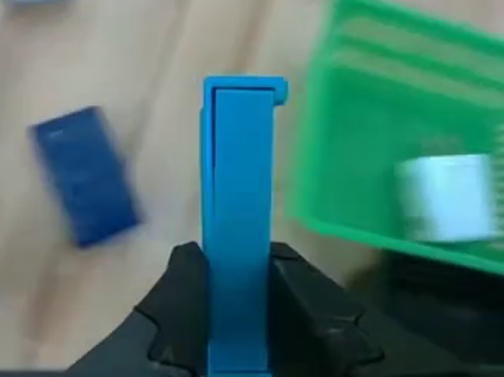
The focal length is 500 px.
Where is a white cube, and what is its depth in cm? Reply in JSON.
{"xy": [446, 196], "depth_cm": 24.8}
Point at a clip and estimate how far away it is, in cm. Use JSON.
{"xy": [239, 226], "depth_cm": 9.5}
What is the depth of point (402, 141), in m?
0.281
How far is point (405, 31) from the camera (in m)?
0.241
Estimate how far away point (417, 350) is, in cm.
6.2
